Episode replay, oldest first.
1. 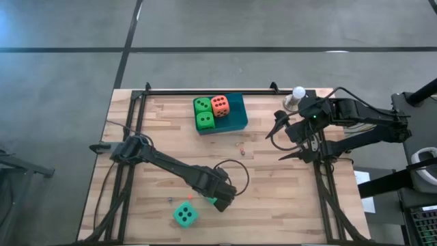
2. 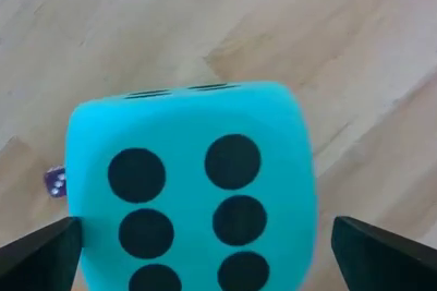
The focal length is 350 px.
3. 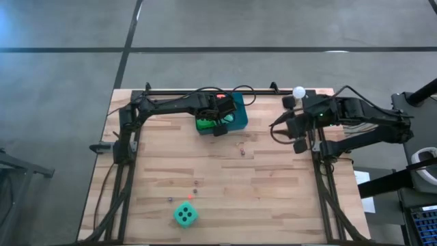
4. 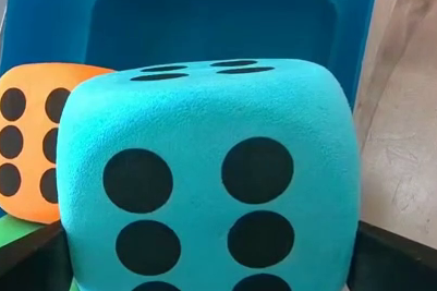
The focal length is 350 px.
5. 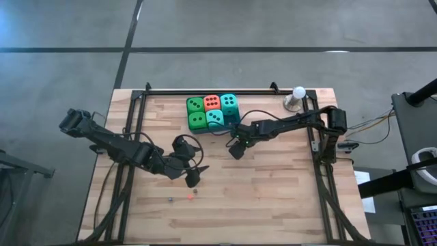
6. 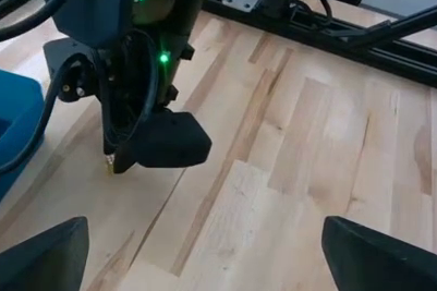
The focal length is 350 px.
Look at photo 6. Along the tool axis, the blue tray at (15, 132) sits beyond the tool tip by 22 centimetres.
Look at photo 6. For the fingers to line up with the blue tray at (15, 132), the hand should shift 16 centimetres to the left.
